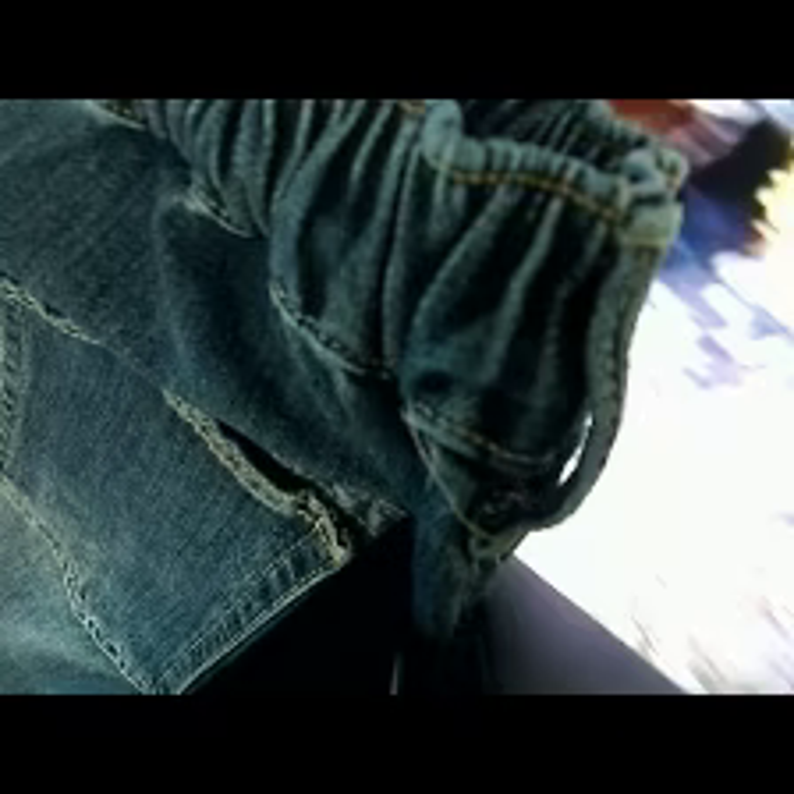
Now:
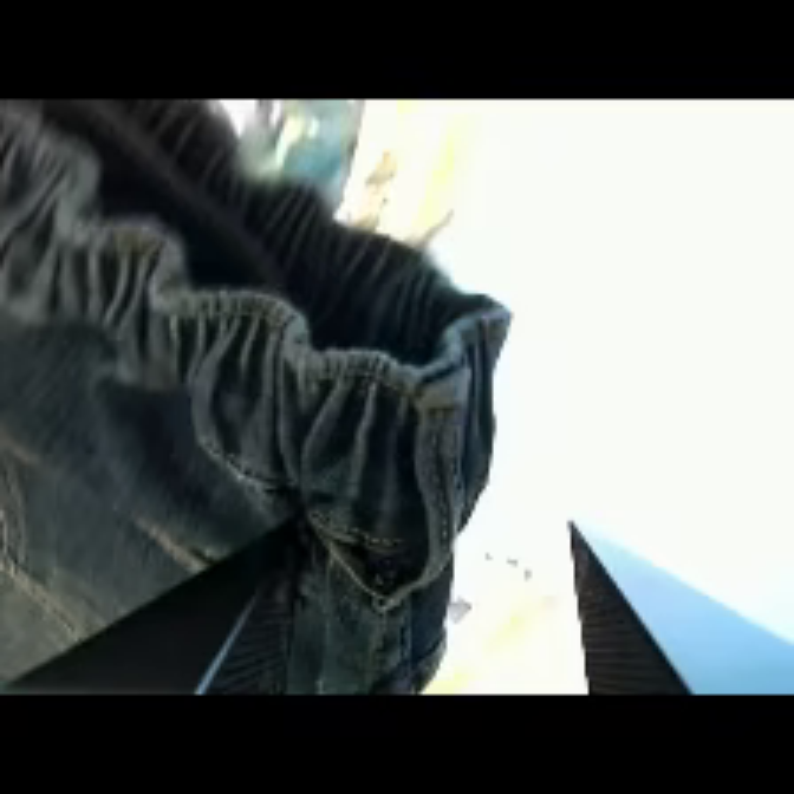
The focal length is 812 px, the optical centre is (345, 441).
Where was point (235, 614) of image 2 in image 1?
on the gripper
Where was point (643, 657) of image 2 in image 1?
on the gripper
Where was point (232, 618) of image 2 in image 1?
on the gripper
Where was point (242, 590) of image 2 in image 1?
on the gripper
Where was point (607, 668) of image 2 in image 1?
on the gripper
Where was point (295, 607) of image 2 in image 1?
on the gripper
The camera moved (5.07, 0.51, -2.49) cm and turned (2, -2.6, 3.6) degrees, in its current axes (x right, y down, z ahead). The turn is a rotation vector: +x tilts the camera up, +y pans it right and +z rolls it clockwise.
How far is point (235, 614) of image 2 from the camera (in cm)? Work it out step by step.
In image 1: it moves with the camera, so can't triangulate
Estimated depth: about 12.1 cm
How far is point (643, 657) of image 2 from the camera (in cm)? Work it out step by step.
In image 1: it moves with the camera, so can't triangulate
Estimated depth: about 12.4 cm
